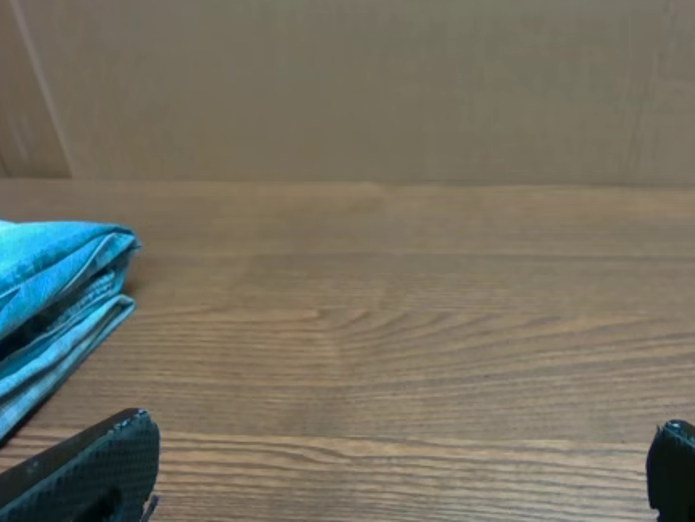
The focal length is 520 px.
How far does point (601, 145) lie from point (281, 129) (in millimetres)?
368

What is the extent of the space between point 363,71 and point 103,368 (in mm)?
383

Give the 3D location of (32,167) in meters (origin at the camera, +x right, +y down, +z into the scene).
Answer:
(-0.385, -0.115, 0.687)

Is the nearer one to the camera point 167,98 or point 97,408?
point 97,408

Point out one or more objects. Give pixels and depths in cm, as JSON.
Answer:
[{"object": "brown cardboard wall", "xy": [406, 61], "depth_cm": 55.2}]

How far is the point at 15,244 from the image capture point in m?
0.360

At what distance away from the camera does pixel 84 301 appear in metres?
0.371

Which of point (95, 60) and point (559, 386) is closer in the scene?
point (559, 386)

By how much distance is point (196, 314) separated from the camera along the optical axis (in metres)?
0.421

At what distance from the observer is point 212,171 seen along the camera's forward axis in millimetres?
651

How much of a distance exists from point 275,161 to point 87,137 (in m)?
0.224

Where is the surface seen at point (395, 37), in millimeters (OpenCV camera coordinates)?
(51, -234, 541)

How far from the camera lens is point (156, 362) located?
0.377m

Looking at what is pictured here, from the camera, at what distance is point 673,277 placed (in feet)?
1.365

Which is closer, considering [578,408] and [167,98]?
[578,408]

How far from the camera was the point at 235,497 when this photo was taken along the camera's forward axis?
11.07 inches

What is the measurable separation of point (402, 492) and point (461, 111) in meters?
0.426

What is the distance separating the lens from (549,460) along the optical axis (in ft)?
0.917
